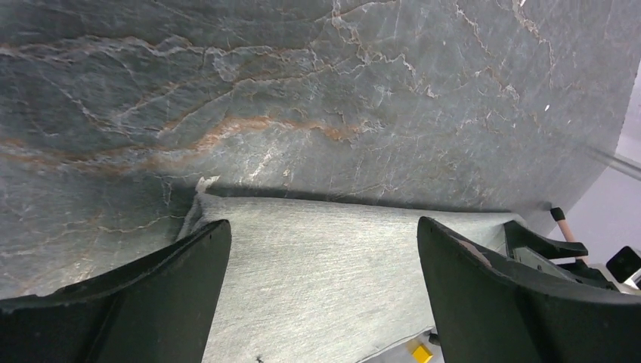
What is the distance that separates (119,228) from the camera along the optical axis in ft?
0.399

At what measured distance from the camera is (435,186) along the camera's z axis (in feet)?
0.864

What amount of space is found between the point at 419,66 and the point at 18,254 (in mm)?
183

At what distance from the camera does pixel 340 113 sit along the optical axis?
0.155 meters

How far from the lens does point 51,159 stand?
9.6 centimetres

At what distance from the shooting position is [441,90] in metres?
0.193

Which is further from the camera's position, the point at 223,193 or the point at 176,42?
the point at 223,193

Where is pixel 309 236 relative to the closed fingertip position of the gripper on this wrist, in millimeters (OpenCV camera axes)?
(-8, 14, 50)

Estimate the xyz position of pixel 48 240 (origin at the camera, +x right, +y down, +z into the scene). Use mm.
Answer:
(-93, 19, 109)

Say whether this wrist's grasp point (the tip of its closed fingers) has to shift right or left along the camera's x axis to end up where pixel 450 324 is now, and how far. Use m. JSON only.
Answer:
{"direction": "right", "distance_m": 0.043}

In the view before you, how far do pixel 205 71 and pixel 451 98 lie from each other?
154 millimetres

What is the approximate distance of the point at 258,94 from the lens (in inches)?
4.89

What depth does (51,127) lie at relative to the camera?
9.2 cm

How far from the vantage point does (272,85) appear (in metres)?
0.126

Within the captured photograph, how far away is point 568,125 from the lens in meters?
0.385

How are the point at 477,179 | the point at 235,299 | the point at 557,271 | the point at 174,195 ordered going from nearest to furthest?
1. the point at 174,195
2. the point at 235,299
3. the point at 477,179
4. the point at 557,271

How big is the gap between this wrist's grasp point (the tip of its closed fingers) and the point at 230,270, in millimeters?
63

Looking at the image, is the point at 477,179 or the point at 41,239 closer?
the point at 41,239

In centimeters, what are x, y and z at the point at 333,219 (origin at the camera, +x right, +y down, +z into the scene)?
(0.5, 2.3, 20.1)

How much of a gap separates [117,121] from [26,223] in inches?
1.72

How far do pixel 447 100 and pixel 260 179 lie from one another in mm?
129

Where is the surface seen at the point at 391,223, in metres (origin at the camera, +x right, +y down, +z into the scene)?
(0.050, 0.031, 0.249)

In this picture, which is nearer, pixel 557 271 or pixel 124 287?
pixel 124 287

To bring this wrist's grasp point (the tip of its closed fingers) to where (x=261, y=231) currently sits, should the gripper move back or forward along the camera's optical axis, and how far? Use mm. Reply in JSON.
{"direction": "forward", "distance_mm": 22}

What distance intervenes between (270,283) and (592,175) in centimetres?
78.8

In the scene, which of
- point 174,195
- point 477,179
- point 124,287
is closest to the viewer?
point 124,287

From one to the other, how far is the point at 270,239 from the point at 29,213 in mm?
103
